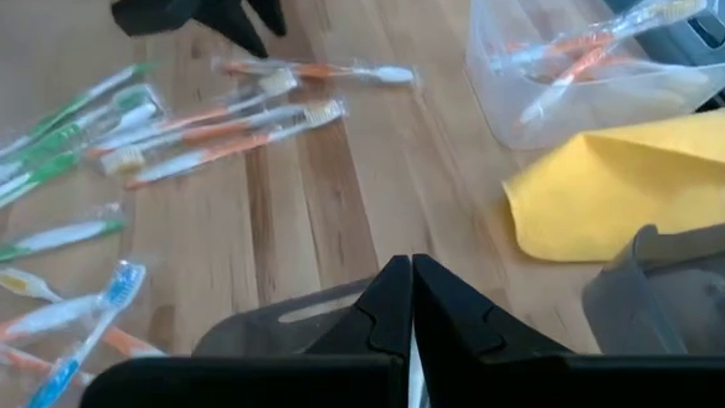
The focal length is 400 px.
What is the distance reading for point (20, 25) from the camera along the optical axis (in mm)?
429

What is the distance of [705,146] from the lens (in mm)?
289

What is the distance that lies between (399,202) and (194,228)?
6.22 inches

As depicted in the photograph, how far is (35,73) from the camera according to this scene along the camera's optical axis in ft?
1.29

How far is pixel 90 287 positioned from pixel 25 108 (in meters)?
0.20

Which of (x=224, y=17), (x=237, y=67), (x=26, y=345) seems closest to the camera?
(x=26, y=345)

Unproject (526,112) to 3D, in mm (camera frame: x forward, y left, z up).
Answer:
(326, -136, 76)

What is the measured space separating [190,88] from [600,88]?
371 mm

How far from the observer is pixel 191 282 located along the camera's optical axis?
0.947 ft

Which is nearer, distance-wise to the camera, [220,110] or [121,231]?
[121,231]

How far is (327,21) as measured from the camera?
42.6 cm

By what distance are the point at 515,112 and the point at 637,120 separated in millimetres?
120

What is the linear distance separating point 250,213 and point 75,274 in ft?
0.42

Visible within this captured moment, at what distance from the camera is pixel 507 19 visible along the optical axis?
42.3 cm

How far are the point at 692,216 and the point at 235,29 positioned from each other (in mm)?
388

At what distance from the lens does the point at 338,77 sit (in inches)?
15.20

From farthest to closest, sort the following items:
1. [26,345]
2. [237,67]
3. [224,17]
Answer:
[237,67], [224,17], [26,345]

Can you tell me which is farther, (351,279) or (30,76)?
(30,76)

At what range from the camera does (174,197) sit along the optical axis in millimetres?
323

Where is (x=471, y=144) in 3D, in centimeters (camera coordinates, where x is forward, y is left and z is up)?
(34.4, -9.4, 5.2)

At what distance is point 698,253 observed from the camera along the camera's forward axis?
0.923 ft

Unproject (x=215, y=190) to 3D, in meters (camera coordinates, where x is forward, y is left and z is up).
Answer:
(0.325, 0.118, 0.011)

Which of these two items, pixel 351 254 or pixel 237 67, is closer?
pixel 351 254
